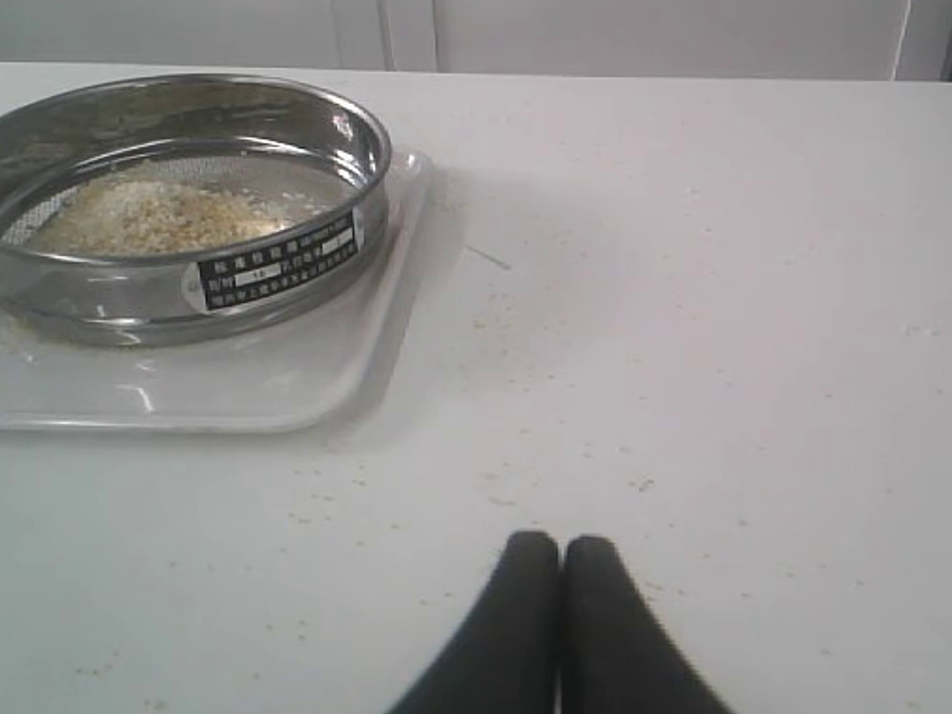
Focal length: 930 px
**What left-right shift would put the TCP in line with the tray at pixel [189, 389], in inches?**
left by 6.2 inches

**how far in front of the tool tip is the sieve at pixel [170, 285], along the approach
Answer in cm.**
28.2 centimetres

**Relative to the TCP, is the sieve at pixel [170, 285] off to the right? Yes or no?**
no

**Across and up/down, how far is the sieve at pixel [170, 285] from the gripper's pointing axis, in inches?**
left by 6.4 inches; down by 1.5 inches

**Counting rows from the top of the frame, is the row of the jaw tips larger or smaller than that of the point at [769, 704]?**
smaller

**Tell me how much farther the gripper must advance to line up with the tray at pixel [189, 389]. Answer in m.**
0.275 metres

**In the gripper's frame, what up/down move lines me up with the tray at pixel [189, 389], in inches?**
down by 3.3 inches

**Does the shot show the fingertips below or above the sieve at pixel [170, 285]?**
below

